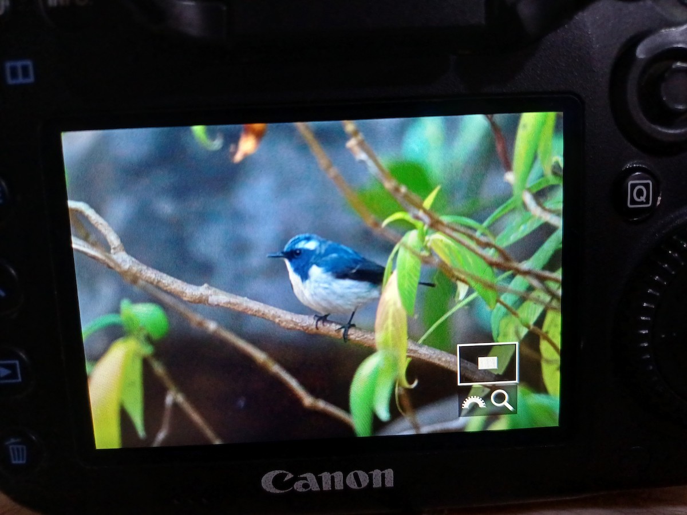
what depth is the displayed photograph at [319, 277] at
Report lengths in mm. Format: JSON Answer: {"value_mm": 123}
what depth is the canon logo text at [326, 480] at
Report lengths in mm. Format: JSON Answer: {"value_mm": 128}
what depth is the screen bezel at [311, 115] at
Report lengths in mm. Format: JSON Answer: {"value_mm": 119}
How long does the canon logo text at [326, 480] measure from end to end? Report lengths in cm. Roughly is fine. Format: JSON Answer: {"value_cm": 2}
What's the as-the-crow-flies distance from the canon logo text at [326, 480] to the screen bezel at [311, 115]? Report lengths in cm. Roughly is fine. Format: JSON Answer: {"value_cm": 5}
